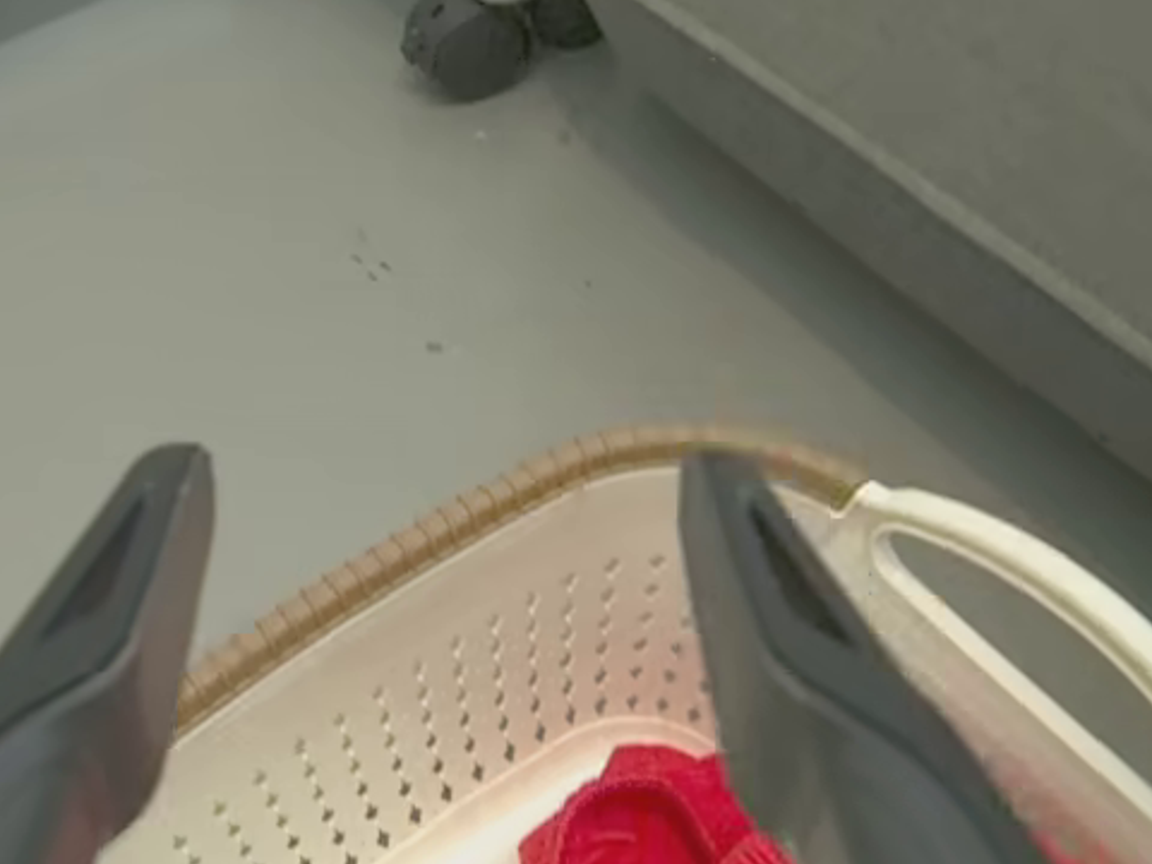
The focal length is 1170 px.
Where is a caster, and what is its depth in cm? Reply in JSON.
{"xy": [466, 44], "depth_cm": 56.5}
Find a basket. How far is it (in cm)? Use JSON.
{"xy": [435, 692], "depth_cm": 32.4}
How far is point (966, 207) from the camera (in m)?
0.38
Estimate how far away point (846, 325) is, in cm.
50.4
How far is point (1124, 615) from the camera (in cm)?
24.3
